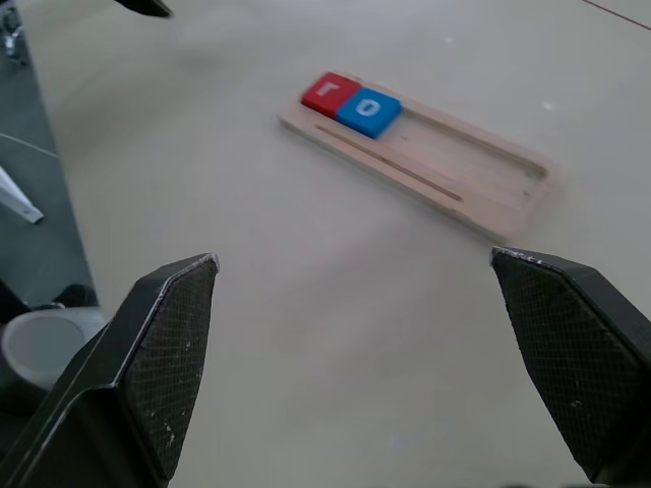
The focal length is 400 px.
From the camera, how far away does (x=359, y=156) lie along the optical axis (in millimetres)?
245

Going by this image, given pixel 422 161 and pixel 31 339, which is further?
pixel 31 339

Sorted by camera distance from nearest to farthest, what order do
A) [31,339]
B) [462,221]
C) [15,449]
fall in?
[15,449], [462,221], [31,339]

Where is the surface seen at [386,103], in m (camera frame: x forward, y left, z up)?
(0.260, -0.042, 0.091)

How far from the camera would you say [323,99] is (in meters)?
0.271

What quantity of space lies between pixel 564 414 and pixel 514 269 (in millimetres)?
32

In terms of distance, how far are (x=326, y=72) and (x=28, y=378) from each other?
34.3 centimetres

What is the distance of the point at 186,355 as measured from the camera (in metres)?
0.079

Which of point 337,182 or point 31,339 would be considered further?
point 31,339

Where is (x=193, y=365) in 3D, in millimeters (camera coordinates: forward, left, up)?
(83, 26, -25)

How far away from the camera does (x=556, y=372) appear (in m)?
0.075

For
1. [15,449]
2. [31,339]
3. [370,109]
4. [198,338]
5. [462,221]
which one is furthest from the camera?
[31,339]

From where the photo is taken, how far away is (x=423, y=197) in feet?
0.731

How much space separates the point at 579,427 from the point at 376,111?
8.74 inches

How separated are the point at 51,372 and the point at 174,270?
1.163 feet

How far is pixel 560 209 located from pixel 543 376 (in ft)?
0.499

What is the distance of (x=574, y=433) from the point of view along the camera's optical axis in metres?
0.070

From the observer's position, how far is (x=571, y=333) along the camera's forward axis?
2.78 inches

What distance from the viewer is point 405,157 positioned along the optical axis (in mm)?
240

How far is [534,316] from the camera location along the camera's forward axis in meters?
0.083

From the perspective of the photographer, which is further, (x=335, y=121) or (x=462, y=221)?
(x=335, y=121)

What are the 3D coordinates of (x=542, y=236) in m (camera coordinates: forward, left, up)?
(0.196, -0.109, 0.003)
